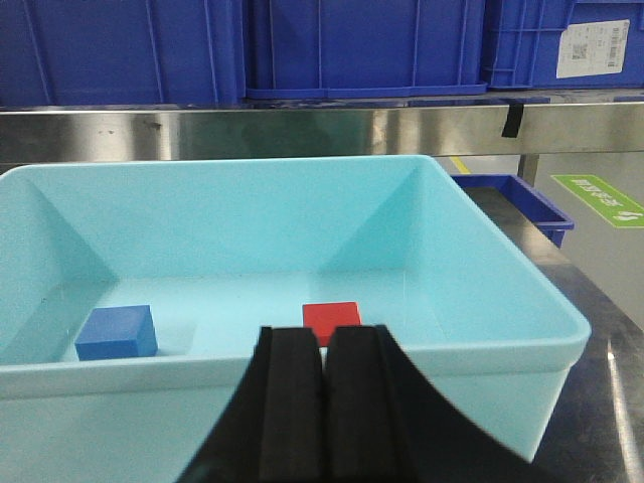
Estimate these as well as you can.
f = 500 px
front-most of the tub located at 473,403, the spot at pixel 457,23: the tub located at 473,403
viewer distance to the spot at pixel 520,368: 18.9 centimetres
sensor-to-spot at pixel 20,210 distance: 36.3 centimetres
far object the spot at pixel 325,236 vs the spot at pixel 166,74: the spot at pixel 166,74
